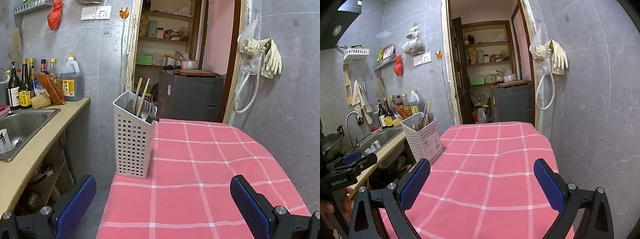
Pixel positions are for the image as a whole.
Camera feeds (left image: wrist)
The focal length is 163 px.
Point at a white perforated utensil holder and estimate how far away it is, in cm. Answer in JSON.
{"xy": [133, 136], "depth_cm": 30.6}
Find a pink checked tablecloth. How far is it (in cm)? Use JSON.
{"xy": [192, 196], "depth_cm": 30.8}
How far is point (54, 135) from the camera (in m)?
0.44
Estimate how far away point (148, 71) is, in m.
2.10
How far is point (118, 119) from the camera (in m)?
0.29
